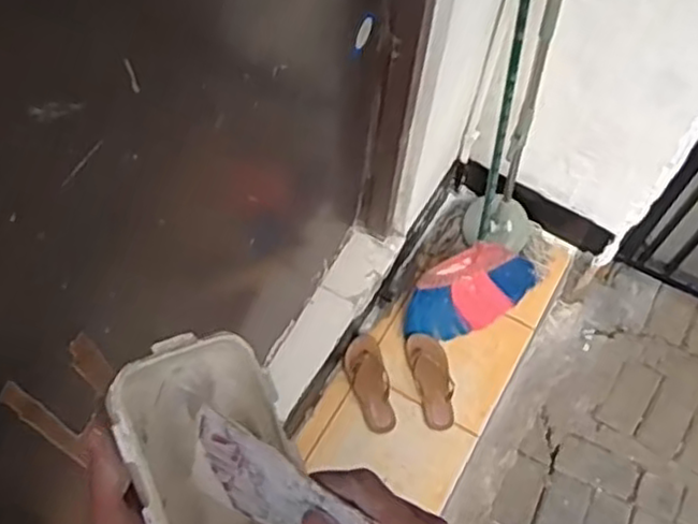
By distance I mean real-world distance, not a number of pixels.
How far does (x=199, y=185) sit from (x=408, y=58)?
1.645 ft

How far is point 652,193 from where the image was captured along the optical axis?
1.60 meters

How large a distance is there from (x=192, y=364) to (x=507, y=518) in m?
1.48

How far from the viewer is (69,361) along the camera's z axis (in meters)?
0.74

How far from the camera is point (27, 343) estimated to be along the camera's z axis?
66.0 cm

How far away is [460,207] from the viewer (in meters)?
1.86

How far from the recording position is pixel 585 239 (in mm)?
1812

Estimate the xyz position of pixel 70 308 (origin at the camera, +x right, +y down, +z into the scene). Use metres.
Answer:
(-0.265, 0.045, 0.710)

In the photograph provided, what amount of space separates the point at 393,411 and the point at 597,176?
0.68 m

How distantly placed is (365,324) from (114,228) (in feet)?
3.42

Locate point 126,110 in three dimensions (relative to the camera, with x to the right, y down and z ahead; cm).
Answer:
(-19.2, -13.0, 65.0)

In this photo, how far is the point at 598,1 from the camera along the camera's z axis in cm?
127.3

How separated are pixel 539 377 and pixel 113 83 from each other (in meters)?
1.59

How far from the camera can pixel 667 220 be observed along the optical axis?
189.7cm

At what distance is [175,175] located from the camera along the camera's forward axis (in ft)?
2.59

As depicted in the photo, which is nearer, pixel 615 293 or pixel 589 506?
pixel 589 506

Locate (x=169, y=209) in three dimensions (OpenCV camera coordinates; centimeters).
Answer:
(-19.6, -5.6, 81.6)

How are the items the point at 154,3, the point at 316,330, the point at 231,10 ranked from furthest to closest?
the point at 316,330, the point at 231,10, the point at 154,3

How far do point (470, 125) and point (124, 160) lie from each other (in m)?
1.13

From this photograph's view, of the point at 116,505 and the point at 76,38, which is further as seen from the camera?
the point at 76,38

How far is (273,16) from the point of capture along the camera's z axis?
32.67 inches

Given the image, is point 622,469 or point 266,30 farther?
point 622,469

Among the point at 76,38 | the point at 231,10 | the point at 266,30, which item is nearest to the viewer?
the point at 76,38
